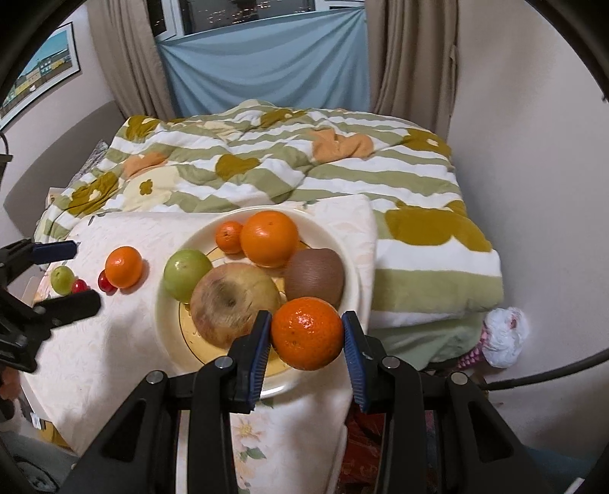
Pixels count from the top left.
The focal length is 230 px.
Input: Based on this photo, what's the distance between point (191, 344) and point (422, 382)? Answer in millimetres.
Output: 203
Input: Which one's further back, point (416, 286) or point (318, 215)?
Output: point (416, 286)
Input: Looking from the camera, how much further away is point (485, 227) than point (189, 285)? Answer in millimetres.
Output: 439
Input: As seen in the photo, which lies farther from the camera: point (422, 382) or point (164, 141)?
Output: point (164, 141)
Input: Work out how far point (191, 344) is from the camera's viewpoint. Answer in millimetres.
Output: 197
